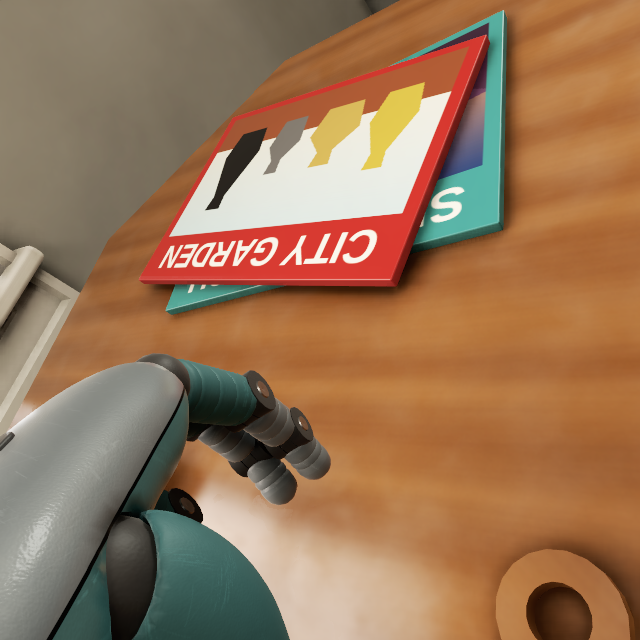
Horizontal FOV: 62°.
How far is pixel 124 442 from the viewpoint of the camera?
102mm

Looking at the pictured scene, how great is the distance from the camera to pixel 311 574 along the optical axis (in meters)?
0.26

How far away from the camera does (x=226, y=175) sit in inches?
20.08

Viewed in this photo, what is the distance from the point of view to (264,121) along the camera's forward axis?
0.52 metres

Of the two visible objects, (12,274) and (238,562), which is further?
(12,274)

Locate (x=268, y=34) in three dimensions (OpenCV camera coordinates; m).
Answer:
(-0.105, -0.581, 1.087)

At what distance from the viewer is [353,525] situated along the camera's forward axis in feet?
0.85

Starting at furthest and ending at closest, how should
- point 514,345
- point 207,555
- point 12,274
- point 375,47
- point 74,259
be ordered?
point 74,259 > point 12,274 > point 375,47 > point 514,345 > point 207,555

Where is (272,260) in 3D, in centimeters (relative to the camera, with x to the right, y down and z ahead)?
(-3.5, -4.4, 39.0)

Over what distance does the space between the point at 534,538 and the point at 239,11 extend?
108.9cm

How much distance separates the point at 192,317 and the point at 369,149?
19.6cm

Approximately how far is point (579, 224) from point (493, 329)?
2.76 inches

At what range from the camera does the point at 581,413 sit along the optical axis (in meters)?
0.23

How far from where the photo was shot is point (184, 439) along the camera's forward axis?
0.12m

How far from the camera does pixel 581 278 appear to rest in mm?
258

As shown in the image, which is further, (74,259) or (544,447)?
(74,259)

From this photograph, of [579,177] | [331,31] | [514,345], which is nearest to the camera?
[514,345]

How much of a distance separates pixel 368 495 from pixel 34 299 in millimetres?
600

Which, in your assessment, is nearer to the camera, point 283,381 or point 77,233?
point 283,381

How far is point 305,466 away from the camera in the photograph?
7.77 inches

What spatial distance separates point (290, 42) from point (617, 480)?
1153mm

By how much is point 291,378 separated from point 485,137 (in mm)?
196

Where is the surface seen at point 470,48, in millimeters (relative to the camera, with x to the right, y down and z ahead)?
(108, -195, 383)
